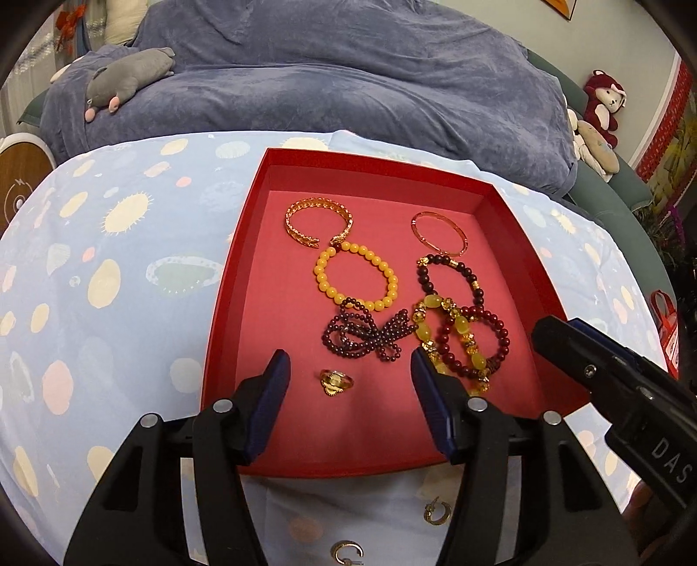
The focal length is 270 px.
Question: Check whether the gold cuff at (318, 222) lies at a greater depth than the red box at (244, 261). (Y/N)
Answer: Y

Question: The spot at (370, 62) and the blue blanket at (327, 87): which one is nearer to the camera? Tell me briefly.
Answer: The blue blanket at (327, 87), it seems.

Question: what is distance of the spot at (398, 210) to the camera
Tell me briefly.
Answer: Close to 26.2 cm.

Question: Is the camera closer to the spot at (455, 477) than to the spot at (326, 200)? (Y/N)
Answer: Y

